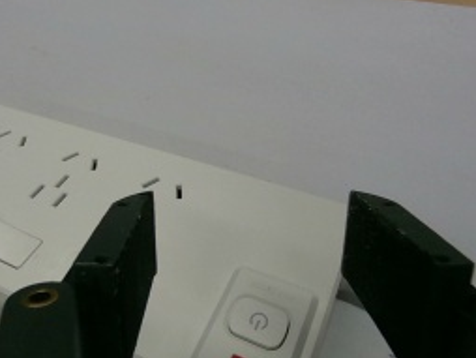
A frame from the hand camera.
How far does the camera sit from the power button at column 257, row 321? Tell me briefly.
Measured from the camera, the power button at column 257, row 321 is 126 mm away.

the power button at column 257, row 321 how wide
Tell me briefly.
The power button at column 257, row 321 measures 18 mm across.

